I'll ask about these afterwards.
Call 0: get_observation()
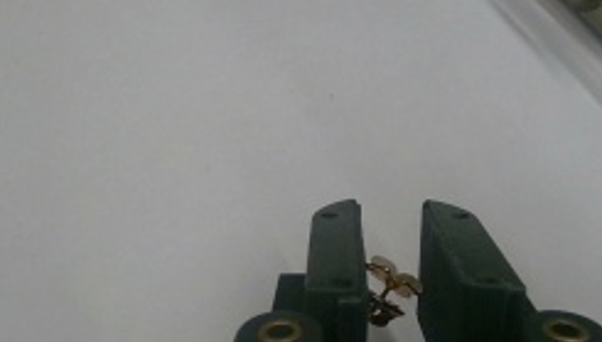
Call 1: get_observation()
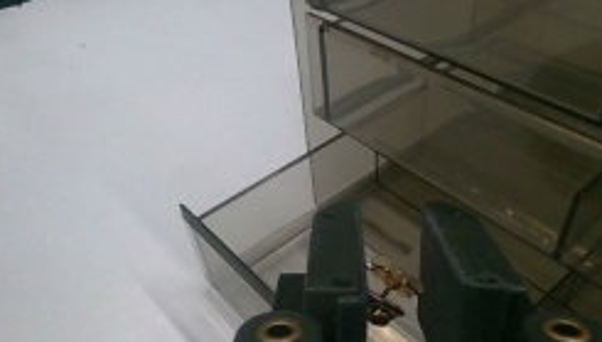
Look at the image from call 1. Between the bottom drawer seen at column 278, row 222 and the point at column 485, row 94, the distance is 8 cm.
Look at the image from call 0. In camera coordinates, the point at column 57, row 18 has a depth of 18 cm.
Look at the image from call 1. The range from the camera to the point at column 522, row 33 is 9 cm.
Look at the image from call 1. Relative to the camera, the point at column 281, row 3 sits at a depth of 32 cm.
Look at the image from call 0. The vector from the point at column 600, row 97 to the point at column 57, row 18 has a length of 17 cm.
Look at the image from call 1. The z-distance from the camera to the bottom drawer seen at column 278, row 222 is 16 cm.
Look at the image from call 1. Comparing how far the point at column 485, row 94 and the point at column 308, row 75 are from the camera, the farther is the point at column 308, row 75.
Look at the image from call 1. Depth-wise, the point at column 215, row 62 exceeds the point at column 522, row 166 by 17 cm.
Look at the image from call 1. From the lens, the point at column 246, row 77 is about 26 cm away.
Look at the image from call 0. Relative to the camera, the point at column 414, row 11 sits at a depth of 18 cm.
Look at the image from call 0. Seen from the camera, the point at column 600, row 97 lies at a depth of 15 cm.
